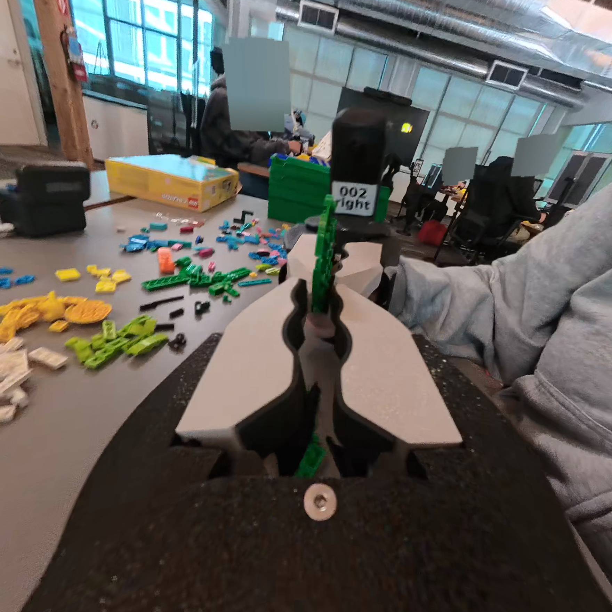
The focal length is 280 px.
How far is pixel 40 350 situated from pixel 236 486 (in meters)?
0.241

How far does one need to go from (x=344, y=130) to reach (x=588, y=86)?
734.3 centimetres

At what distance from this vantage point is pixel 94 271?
31.8 cm

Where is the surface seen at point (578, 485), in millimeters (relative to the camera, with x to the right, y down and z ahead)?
(205, 135, 201)

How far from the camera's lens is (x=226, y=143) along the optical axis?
198.8 centimetres

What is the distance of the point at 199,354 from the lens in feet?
0.284

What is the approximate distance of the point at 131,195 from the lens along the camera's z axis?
59.4 cm

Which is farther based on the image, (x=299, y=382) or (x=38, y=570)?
(x=38, y=570)

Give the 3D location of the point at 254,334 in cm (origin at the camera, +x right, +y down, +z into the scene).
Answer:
(-1.7, 1.0, 9.4)

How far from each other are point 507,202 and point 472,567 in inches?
115.38

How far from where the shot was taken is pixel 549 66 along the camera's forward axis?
405.9 centimetres

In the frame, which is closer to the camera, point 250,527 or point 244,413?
point 250,527

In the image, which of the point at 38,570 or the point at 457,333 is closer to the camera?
the point at 38,570

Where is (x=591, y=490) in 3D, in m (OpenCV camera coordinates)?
(0.207, 0.133, 0.192)

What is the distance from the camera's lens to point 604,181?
13.717 feet

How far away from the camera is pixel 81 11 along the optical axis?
422.5 centimetres

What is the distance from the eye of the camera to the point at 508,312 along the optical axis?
321 mm

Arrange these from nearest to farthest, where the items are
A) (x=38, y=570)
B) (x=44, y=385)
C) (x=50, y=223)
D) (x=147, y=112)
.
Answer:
(x=38, y=570) < (x=44, y=385) < (x=50, y=223) < (x=147, y=112)

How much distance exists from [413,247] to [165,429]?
412.1 cm

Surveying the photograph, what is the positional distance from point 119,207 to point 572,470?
2.285 feet

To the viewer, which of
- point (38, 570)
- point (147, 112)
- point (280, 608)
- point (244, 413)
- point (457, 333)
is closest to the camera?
point (280, 608)

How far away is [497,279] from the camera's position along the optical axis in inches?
13.36

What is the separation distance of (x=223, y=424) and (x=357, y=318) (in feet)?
0.186
